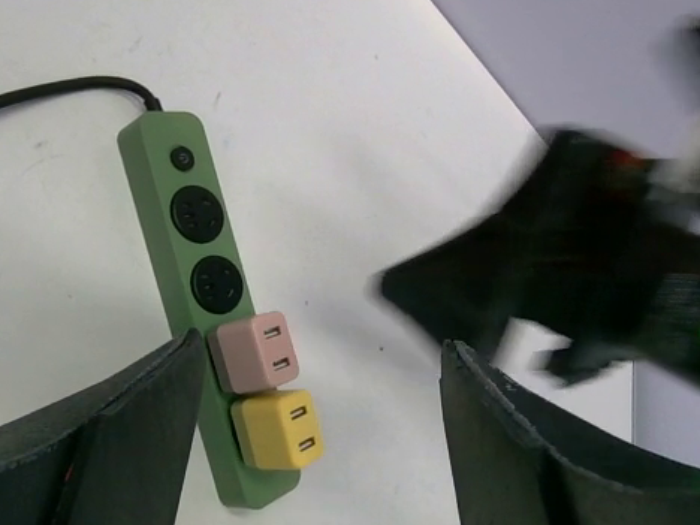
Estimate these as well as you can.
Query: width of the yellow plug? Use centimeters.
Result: 4.7 centimeters
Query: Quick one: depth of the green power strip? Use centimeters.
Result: 35.2 centimeters
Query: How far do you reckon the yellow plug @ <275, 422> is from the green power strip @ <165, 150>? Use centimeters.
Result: 17.4 centimeters
